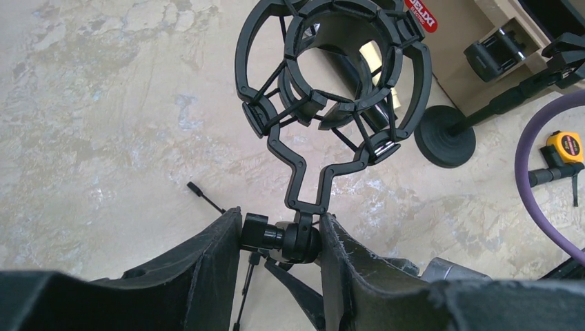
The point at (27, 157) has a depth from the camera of 14.0 in.
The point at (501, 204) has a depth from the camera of 19.2 in.
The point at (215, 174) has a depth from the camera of 15.7 in.
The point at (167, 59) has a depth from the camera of 16.9 in.
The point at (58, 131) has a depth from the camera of 14.6 in.
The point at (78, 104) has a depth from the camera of 15.2 in.
